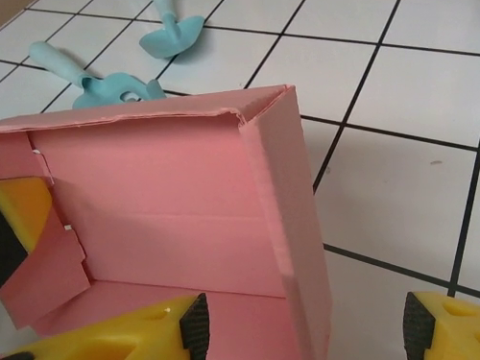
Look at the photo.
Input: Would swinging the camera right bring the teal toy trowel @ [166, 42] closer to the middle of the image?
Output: no
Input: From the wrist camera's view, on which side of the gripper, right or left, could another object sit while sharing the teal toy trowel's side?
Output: left
